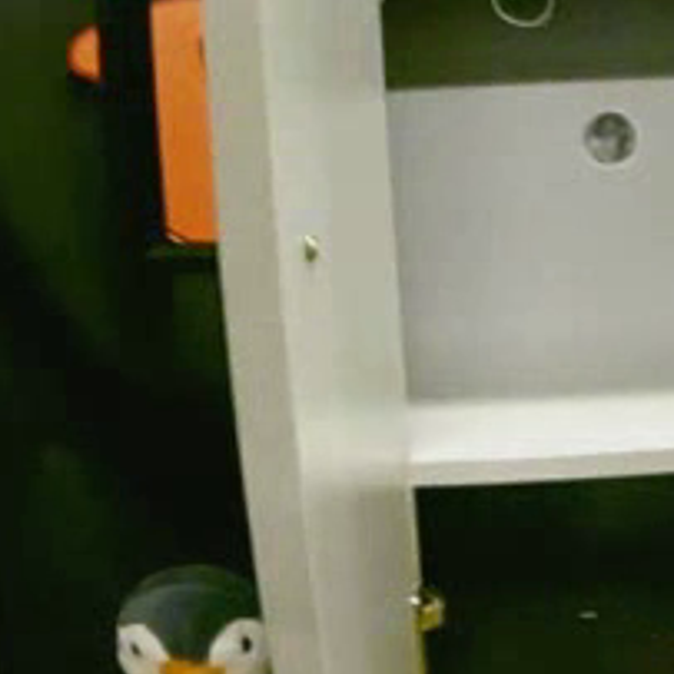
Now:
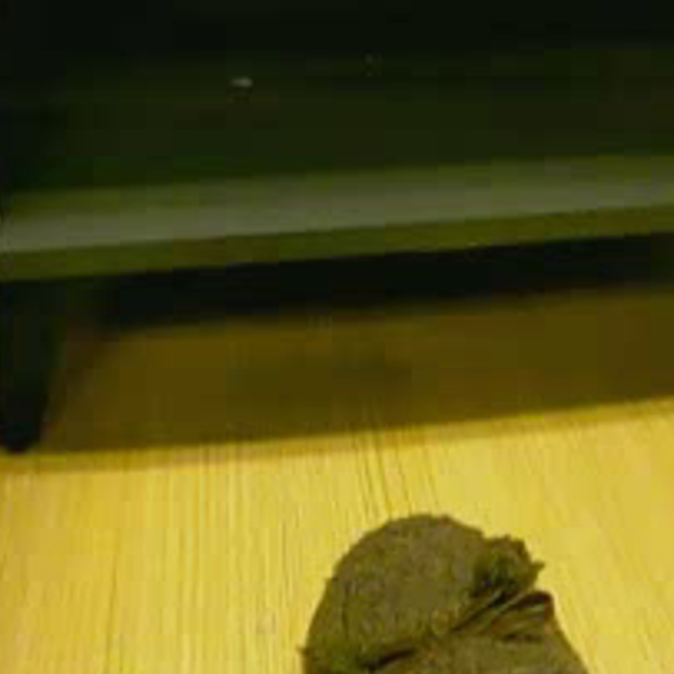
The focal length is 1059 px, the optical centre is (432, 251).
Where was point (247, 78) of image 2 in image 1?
[596, 597]
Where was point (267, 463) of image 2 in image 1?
out of view
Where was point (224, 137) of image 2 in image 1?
[589, 661]
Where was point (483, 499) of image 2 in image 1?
out of view
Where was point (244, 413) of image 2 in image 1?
out of view
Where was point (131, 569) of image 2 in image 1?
out of view
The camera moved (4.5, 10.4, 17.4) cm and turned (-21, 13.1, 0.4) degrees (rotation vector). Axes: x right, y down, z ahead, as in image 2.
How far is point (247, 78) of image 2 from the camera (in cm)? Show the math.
Match in image 1: (596, 597)
Lens distortion: too large to triangulate
Depth by eye ≈ 53.1 cm
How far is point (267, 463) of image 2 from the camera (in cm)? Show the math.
Match in image 1: out of view, so can't triangulate
Depth by eye ≈ 43.4 cm
